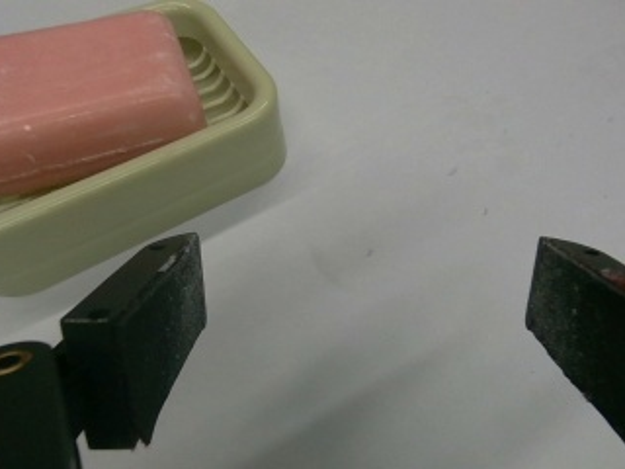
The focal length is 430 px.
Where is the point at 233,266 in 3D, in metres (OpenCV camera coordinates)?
(-0.028, 0.012, 0.153)

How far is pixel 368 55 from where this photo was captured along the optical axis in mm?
214

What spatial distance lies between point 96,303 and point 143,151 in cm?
8.7

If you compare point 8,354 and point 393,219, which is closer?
point 8,354

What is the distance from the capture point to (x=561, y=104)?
199 mm

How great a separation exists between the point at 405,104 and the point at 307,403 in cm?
13.8

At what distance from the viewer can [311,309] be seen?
146 millimetres

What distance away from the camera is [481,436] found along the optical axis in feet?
0.414

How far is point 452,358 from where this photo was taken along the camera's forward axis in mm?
138

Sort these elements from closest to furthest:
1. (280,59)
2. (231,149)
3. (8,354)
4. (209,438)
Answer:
(8,354)
(209,438)
(231,149)
(280,59)

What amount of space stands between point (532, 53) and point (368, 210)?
0.136 meters

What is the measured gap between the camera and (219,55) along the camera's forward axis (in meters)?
0.172

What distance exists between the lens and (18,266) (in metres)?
0.136

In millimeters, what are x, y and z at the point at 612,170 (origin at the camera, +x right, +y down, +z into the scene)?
(130, -28, 179)

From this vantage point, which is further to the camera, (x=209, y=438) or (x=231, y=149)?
(x=231, y=149)

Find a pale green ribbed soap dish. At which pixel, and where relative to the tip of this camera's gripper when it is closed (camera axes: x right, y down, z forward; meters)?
(155, 196), offset (-0.066, -0.021, 0.032)

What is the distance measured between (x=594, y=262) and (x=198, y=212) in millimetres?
129

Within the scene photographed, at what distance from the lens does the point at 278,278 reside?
0.151 m
